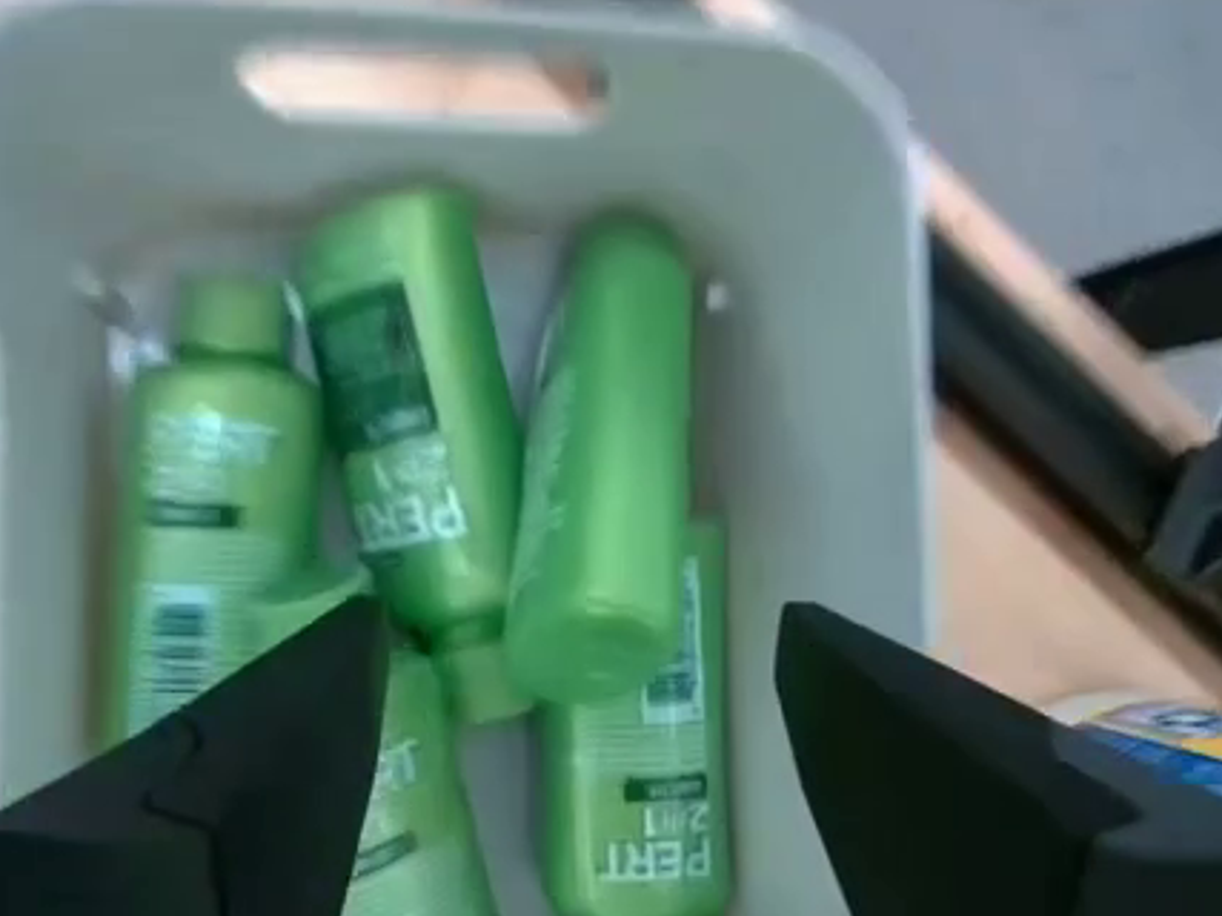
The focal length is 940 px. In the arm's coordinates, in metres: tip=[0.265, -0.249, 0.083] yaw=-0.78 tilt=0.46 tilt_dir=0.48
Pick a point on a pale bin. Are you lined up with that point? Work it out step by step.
Pale bin: at (10, 390)
Spot straight below the gripper: (524, 614)
Offset right in the image ≈ -0.081 m
Offset up in the image ≈ 0.035 m
Image right, in the arm's axes = (cos(yaw), sin(yaw)) = (cos(-0.78), sin(-0.78)) = (0.711, -0.703)
Image up, in the arm's axes = (-sin(yaw), cos(yaw)) = (0.703, 0.711)
Move = offset right × image right + offset up × image up = -0.081 × (0.711, -0.703) + 0.035 × (0.703, 0.711) = (-0.033, 0.082) m
Target = tip + move = (0.265, -0.249) + (-0.033, 0.082) = (0.232, -0.167) m
Length of the move = √((-0.033)² + 0.082²) = 0.088 m
Lined up (within 0.02 m)? 0.088 ≥ 0.02, so no
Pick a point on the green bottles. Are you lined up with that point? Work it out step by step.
Green bottles: at (599, 533)
Spot straight below the gripper: (524, 614)
Offset right in the image ≈ 0.011 m
Offset up in the image ≈ 0.013 m
Image right, in the arm's axes = (cos(yaw), sin(yaw)) = (cos(-0.78), sin(-0.78)) = (0.711, -0.703)
Image up, in the arm's axes = (-sin(yaw), cos(yaw)) = (0.703, 0.711)
Move = offset right × image right + offset up × image up = 0.011 × (0.711, -0.703) + 0.013 × (0.703, 0.711) = (0.017, 0.002) m
Target = tip + move = (0.265, -0.249) + (0.017, 0.002) = (0.282, -0.247) m
Length of the move = √(0.017² + 0.002²) = 0.017 m
Lined up (within 0.02 m)? 0.017 < 0.02, so yes
